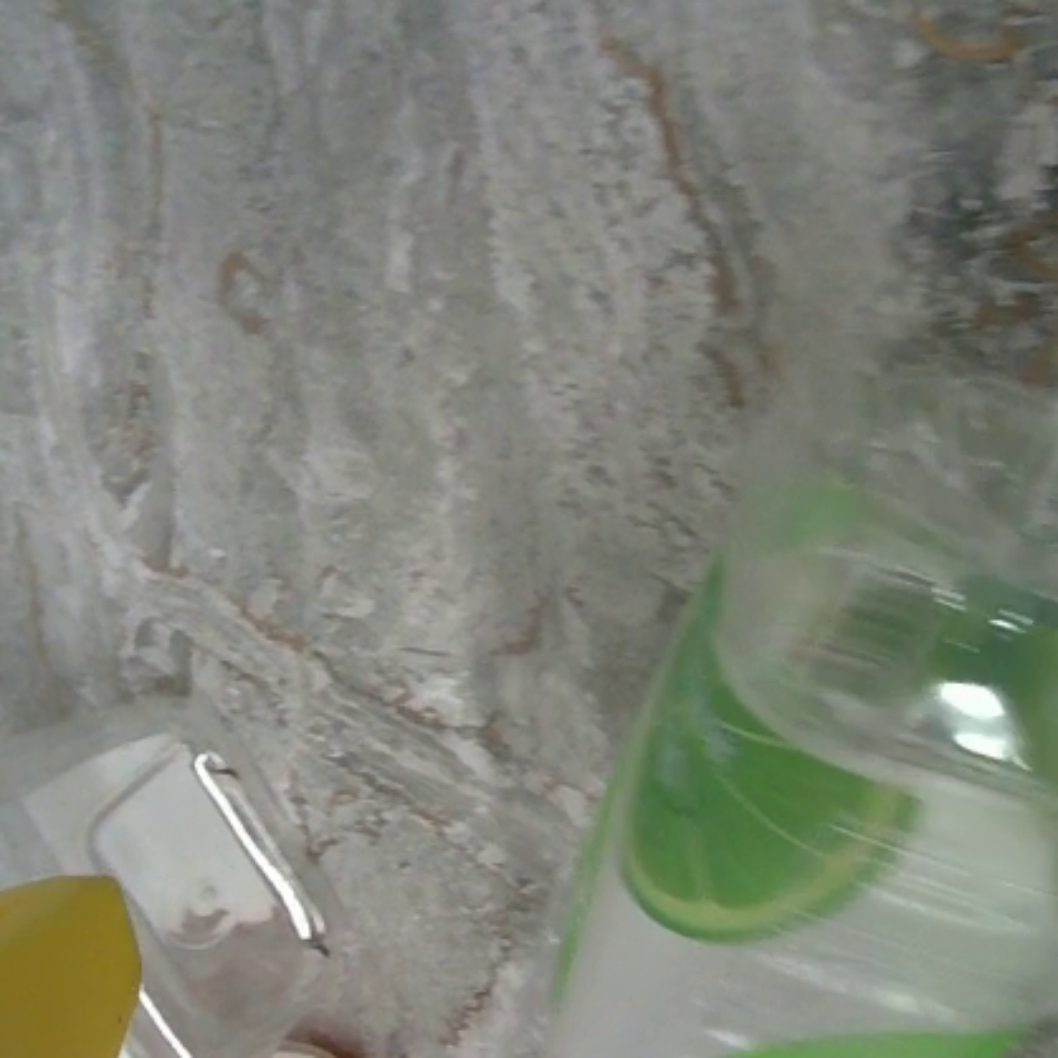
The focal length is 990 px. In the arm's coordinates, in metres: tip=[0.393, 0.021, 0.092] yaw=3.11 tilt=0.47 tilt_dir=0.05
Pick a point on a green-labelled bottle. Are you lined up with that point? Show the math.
Green-labelled bottle: pixel (861, 869)
Where the gripper would land: (712, 771)
Gap right in the picture ≈ 0.018 m
Gap up in the picture ≈ -0.005 m
Picture right, in the arm's axes = (cos(yaw), sin(yaw)) = (cos(3.11), sin(3.11)) = (-1.000, 0.032)
Picture up, in the arm's axes = (-sin(yaw), cos(yaw)) = (-0.032, -1.000)
Move = gap right * picture right + gap up * picture up = 0.018 * (-1.000, 0.032) + (-0.005) * (-0.032, -1.000) = (-0.018, 0.006) m
New position = tip + move = (0.393, 0.021) + (-0.018, 0.006) = (0.375, 0.027) m
Length of the move = sqrt((-0.018)^2 + 0.006^2) = 0.019 m
Lined up (within 0.02 m)? 0.019 < 0.02, so yes
